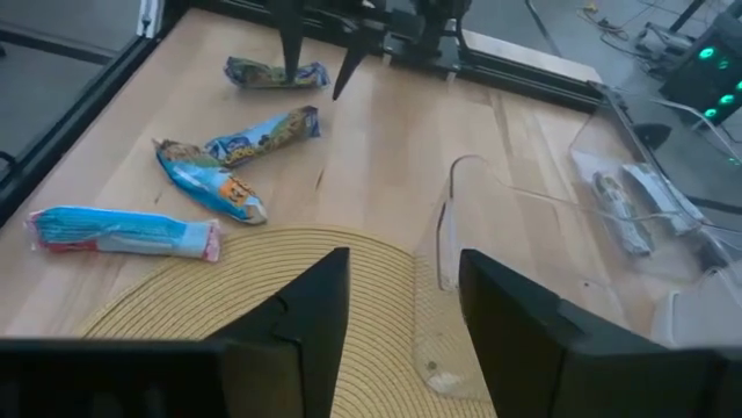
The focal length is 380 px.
**Question:** How far to the side of the end effector does the snack wrapper @ 206,180 lie, in millimeters? Format: JSON Use signs: + is right.
**Answer:** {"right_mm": -156}

**Question:** After a 110 mm push forward along its pointing axis, is the end effector still shy of the snack wrapper @ 206,180? Format: JSON
**Answer:** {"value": true}

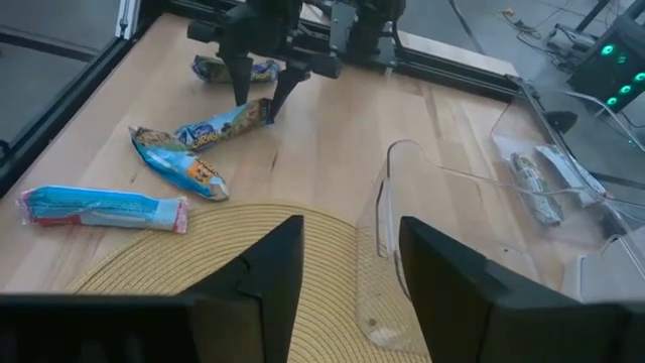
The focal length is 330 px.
**Question:** How far to the side of the end effector does the snack wrapper @ 179,166 lie, in millimeters? Format: JSON Count right as positive.
**Answer:** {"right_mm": -155}

**Question:** After a 500 mm push forward along its pointing axis, is the end effector still shy of the snack wrapper @ 179,166? Format: JSON
**Answer:** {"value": false}

